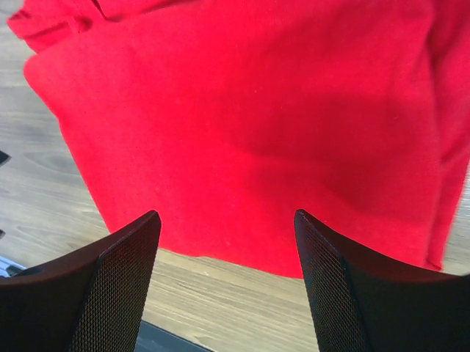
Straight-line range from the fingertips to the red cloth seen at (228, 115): 2.6 in.
